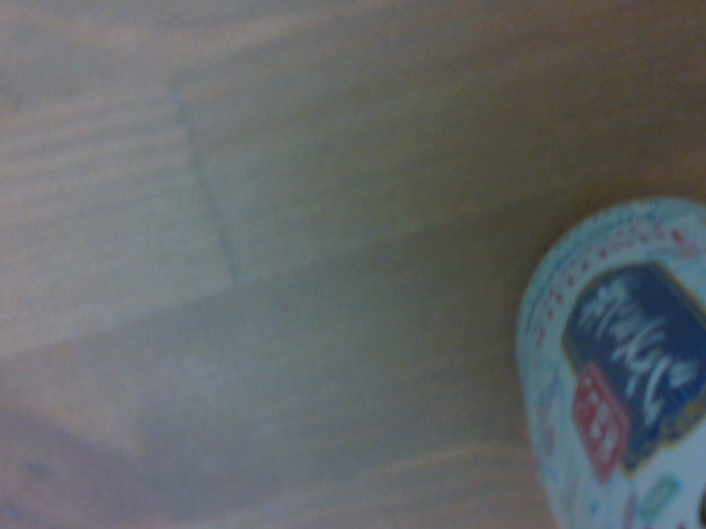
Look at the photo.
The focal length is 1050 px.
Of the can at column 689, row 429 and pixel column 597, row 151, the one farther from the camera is pixel column 597, row 151.
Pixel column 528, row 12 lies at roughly 21.0 cm from the camera.
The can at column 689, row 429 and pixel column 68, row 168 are 14.1 cm apart.
